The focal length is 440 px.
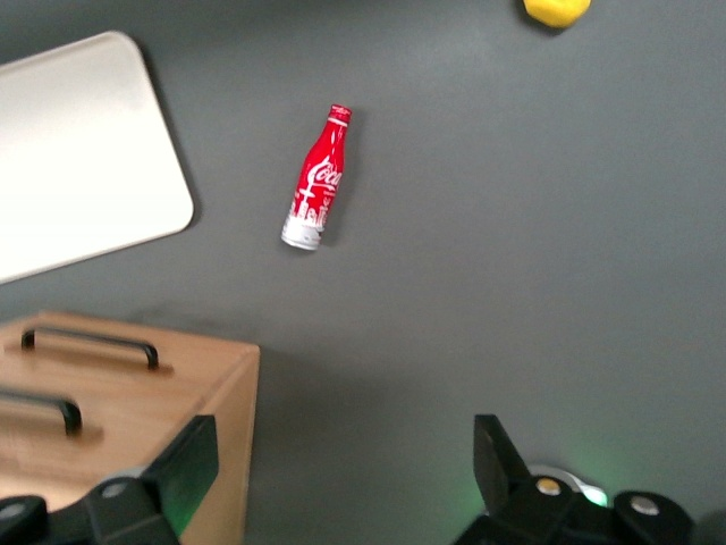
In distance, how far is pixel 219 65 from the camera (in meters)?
0.57

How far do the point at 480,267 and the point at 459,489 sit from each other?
0.36 meters

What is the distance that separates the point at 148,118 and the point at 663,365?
2.659 ft

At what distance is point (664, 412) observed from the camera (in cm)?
65.2

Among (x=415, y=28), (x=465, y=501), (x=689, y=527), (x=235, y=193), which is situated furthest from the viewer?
(x=465, y=501)

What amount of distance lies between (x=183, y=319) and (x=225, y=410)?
0.19m

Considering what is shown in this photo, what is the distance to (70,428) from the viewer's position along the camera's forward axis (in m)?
0.40

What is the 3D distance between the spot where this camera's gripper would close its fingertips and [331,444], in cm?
57.2

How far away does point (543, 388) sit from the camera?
65.1cm

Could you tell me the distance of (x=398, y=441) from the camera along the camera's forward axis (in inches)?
26.67

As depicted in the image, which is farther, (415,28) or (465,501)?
(465,501)

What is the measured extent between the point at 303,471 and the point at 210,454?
0.62m

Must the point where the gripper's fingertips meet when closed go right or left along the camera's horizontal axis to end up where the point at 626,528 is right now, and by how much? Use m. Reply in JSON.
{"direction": "right", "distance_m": 0.060}

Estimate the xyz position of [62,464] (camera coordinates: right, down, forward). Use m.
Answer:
(-0.257, 0.161, 0.364)

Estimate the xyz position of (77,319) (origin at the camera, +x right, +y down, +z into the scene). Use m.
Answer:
(-0.435, 0.070, 0.649)

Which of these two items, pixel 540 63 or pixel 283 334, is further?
pixel 283 334

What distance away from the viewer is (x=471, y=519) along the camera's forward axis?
703 mm

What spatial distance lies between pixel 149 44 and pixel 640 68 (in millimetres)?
637

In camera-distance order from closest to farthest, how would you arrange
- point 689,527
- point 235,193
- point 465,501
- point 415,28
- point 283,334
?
point 689,527 → point 415,28 → point 235,193 → point 283,334 → point 465,501

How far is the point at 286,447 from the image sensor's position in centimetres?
68.7

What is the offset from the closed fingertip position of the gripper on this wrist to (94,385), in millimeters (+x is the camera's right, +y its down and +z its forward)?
(-297, 73, 331)

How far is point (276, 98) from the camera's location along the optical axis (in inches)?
22.78

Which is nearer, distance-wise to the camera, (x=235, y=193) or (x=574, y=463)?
(x=235, y=193)

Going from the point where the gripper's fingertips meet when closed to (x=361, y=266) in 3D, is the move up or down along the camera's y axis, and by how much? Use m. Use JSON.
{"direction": "up", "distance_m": 0.063}

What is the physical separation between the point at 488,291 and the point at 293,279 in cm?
27.9

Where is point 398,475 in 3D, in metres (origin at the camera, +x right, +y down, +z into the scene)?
(0.049, 0.320, 0.690)

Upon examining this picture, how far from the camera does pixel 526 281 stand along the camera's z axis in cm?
61.7
